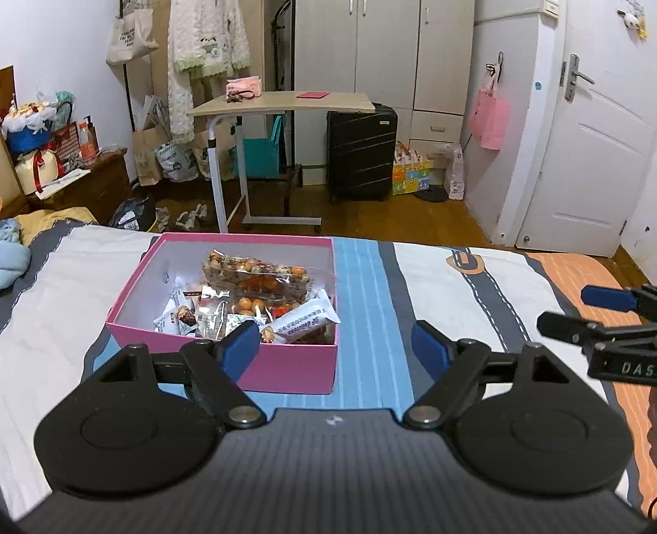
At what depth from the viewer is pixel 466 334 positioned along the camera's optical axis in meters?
0.440

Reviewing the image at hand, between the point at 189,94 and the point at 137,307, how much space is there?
1155 millimetres

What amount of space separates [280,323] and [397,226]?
4.253 ft

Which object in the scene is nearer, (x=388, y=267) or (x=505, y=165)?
(x=388, y=267)

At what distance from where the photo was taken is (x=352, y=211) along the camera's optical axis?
1.651 meters

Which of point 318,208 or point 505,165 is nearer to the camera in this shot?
point 505,165

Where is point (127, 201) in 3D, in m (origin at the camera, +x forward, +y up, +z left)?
(1.032, 0.206, 0.827)

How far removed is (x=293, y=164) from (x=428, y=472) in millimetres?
1792

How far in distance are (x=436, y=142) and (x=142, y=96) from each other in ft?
6.043

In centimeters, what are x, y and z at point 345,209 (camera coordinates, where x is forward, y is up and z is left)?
(167.1, 23.6, -7.6)

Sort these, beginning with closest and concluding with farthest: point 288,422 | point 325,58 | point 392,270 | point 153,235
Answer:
point 288,422, point 392,270, point 153,235, point 325,58

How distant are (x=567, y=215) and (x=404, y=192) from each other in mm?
995

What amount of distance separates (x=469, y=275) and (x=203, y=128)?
138.6 centimetres

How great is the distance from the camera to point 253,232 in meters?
1.452

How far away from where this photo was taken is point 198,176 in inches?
61.44

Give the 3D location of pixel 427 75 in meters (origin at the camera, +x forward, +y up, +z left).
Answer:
(1.502, 1.022, -0.552)

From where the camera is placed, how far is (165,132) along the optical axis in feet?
4.700

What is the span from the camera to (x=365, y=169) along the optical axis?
161.2 cm

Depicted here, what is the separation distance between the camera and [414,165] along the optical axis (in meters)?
1.748

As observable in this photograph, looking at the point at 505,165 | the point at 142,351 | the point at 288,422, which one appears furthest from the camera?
the point at 505,165

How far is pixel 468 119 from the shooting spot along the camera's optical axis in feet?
5.350

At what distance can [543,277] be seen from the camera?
0.552 metres

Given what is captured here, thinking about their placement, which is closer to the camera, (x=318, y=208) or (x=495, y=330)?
(x=495, y=330)
